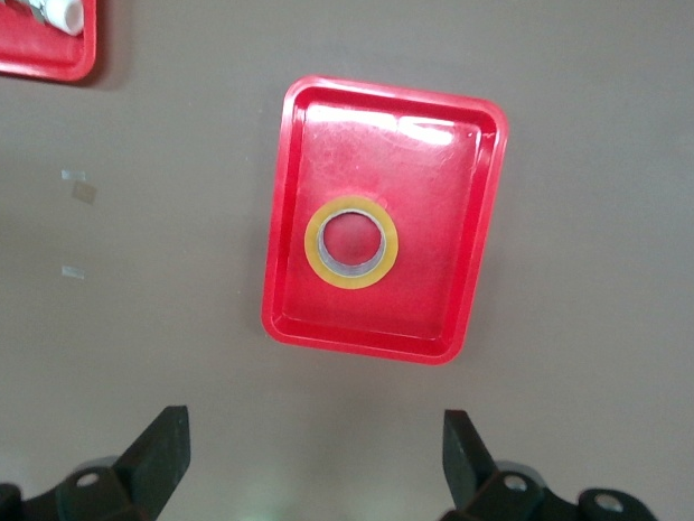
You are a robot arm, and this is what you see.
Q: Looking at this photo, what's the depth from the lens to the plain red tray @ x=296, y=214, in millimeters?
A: 560 millimeters or so.
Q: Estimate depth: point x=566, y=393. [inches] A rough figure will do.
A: 24 inches from the camera.
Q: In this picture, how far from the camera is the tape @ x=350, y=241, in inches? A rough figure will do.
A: It's about 22 inches away.
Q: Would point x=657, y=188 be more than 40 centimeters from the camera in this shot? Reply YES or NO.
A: YES
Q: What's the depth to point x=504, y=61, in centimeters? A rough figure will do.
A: Close to 51 centimeters.
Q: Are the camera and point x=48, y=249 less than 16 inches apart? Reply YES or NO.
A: NO
